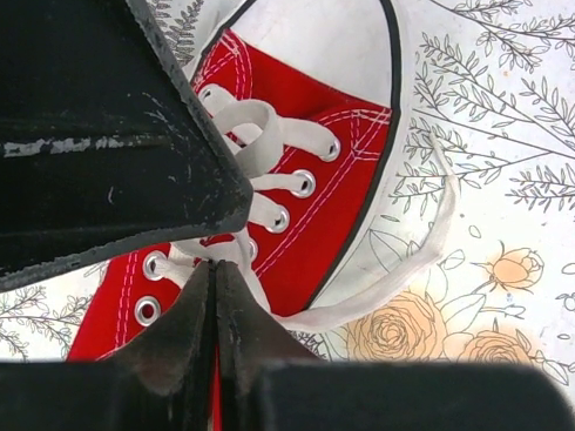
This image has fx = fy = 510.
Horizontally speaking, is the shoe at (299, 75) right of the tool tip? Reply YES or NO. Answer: YES.
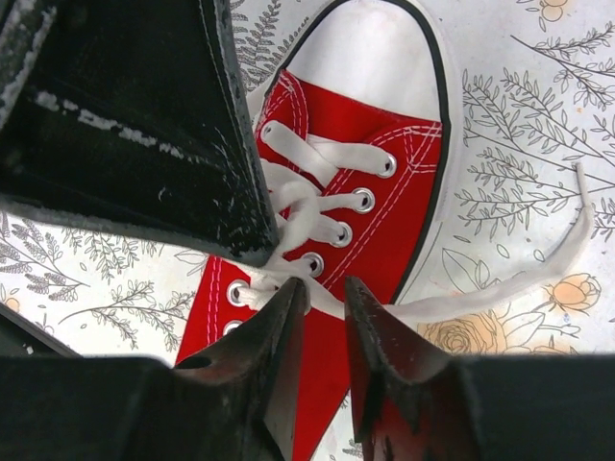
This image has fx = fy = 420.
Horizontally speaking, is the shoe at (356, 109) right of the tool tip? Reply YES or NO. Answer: YES.
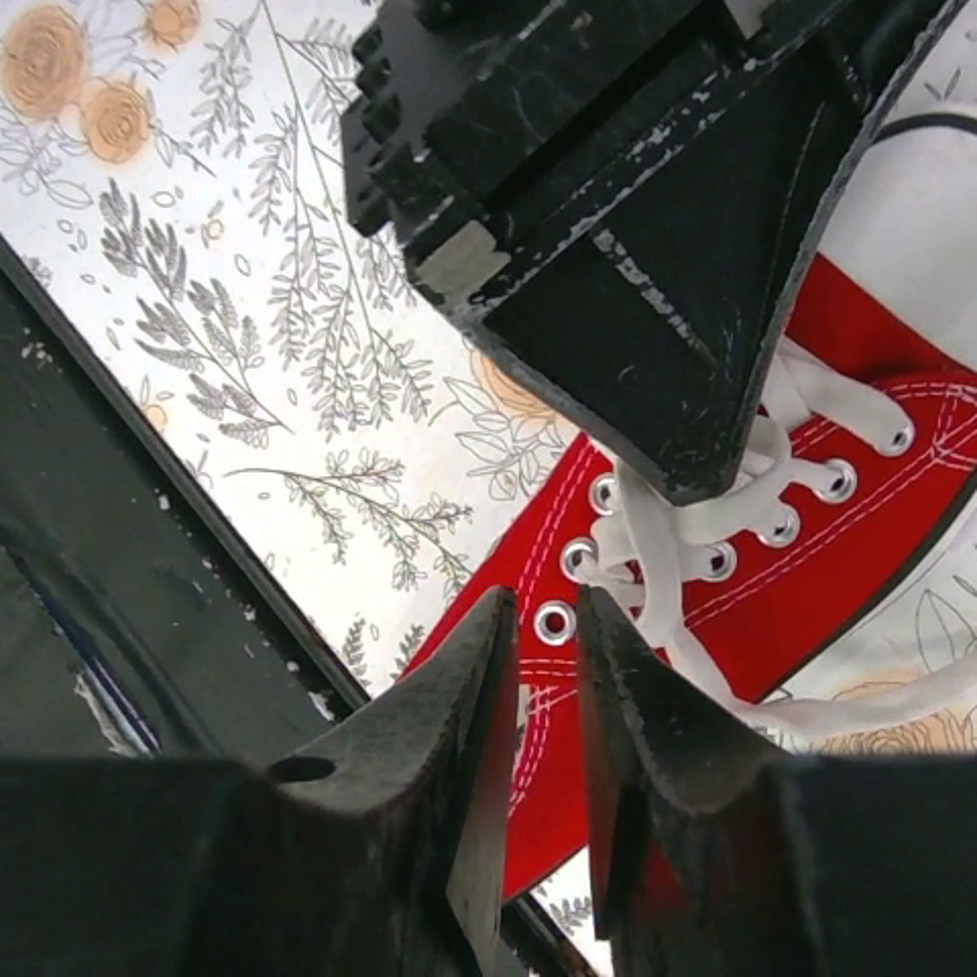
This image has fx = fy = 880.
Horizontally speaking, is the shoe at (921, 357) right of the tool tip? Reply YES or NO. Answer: YES.
